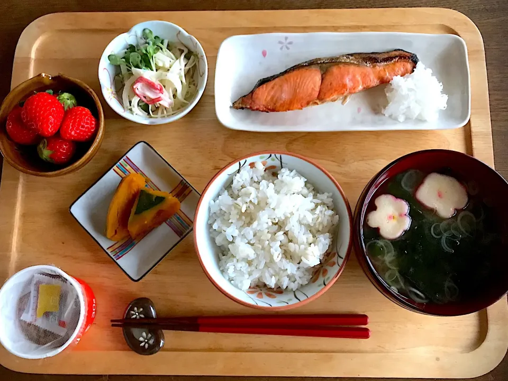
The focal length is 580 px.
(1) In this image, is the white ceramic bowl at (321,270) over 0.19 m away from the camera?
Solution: Yes.
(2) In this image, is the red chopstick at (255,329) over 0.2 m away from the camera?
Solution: Yes.
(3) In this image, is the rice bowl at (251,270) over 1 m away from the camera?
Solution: No.
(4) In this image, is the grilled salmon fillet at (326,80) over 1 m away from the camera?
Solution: No.
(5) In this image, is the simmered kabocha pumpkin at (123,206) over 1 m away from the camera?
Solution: No.
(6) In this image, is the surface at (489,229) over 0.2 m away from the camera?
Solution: Yes.
